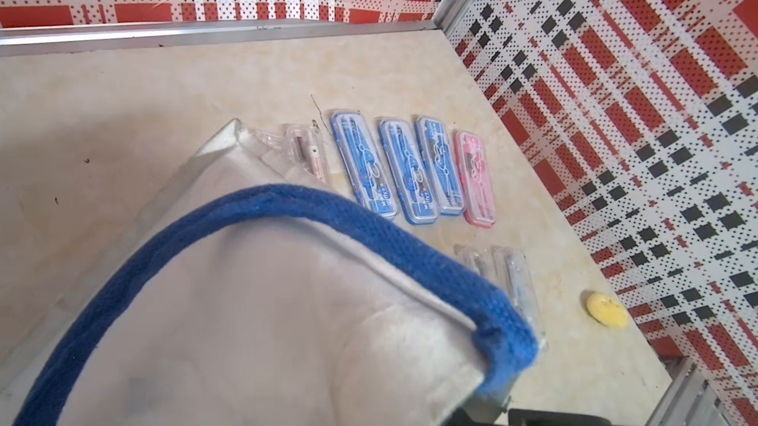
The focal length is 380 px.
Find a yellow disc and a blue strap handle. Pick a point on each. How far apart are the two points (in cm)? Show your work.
Yellow disc: at (606, 309), depth ≈ 59.3 cm
Blue strap handle: at (503, 337), depth ≈ 9.4 cm
Difference in the image plane ≈ 37.0 cm
Depth difference = 59.3 - 9.4 = 49.9 cm
Total distance = sqrt(difference in the image plane^2 + depth difference^2) = sqrt(37.0^2 + 49.9^2) = 62.1 cm
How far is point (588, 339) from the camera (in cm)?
57.5
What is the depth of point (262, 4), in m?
0.584
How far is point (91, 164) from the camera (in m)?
0.387
